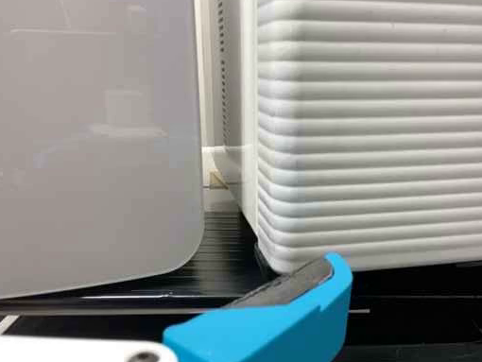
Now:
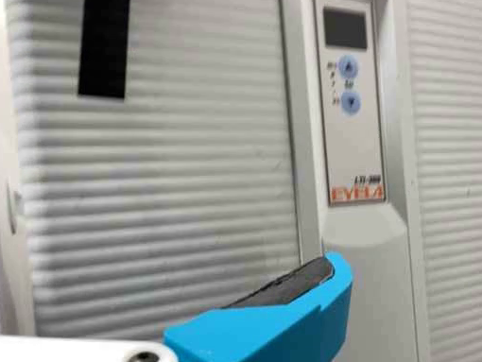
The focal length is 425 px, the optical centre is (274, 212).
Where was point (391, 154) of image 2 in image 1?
out of view
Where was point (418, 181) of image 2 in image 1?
out of view
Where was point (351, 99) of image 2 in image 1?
out of view
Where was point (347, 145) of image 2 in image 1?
out of view
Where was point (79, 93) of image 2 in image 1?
out of view
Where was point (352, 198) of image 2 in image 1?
out of view
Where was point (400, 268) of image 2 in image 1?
out of view
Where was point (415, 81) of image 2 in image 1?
out of view
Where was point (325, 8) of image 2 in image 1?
out of view
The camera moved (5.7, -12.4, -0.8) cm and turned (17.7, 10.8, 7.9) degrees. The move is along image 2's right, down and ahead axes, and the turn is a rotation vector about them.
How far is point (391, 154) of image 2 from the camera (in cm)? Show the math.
Same point in image 1: out of view, so can't triangulate
Depth by eye ≈ 21.6 cm
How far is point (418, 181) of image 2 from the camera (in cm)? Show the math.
Same point in image 1: out of view, so can't triangulate
Depth by eye ≈ 22.1 cm
